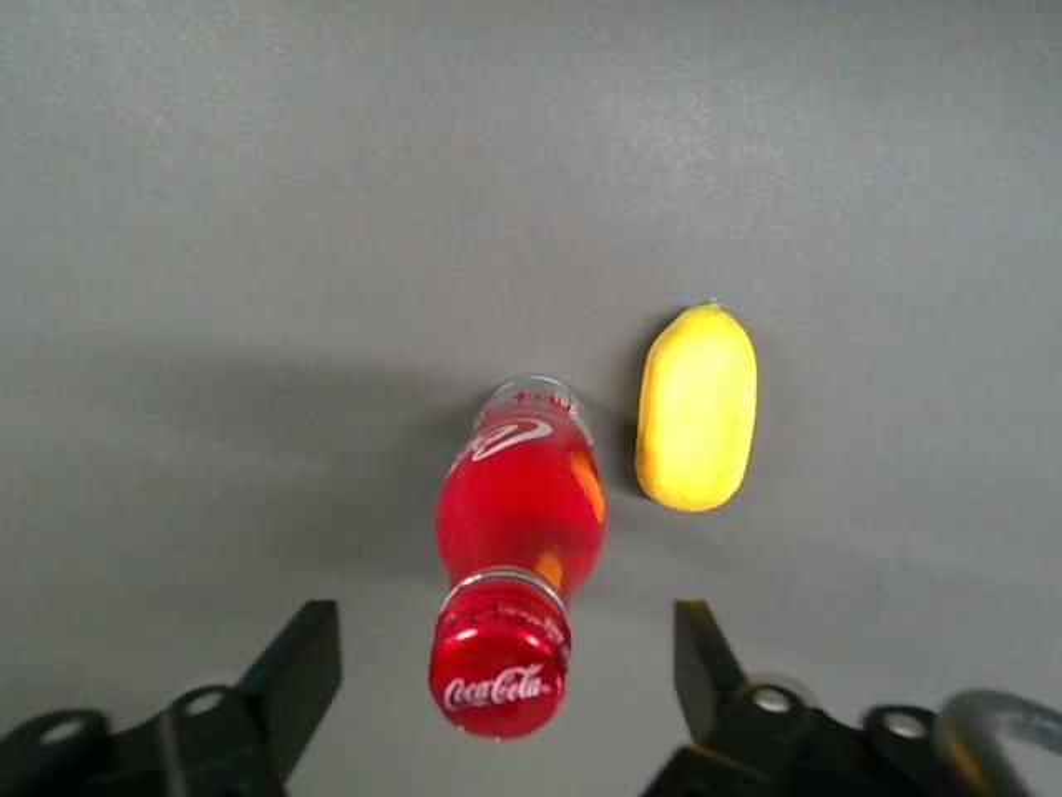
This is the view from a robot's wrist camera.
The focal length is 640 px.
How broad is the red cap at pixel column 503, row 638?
Roughly 2.5 centimeters
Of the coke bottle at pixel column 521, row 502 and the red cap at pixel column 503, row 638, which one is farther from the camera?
The coke bottle
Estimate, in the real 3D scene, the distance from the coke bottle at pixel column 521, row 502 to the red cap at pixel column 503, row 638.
Roughly 5.0 centimeters
